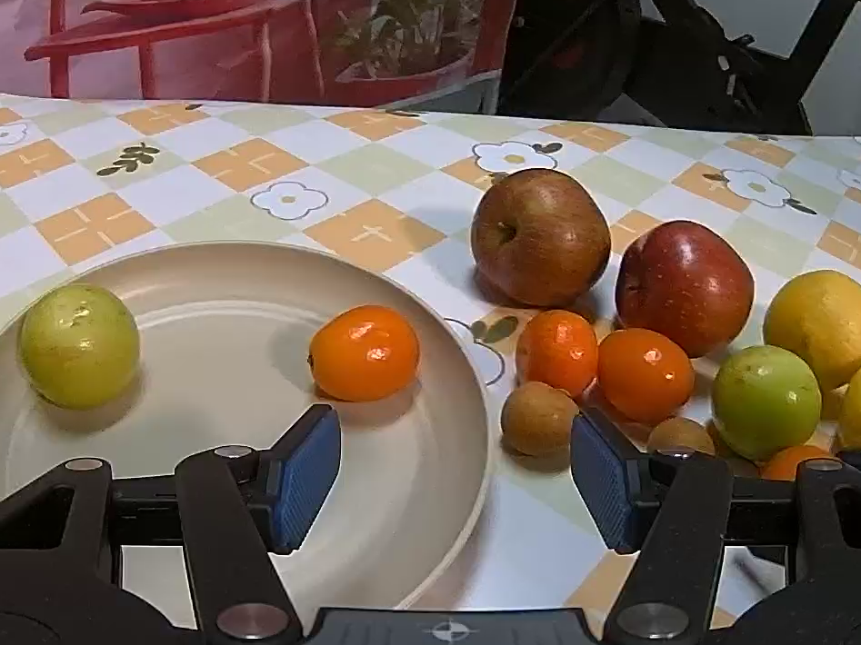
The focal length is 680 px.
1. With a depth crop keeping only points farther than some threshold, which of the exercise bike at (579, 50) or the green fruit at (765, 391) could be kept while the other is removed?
the exercise bike
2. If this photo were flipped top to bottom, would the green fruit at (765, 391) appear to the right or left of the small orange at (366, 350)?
right
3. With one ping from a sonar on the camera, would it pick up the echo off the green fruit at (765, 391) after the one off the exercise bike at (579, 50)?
no
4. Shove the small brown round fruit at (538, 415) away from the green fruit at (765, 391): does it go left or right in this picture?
left
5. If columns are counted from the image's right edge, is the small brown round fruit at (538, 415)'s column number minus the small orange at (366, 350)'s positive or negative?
negative
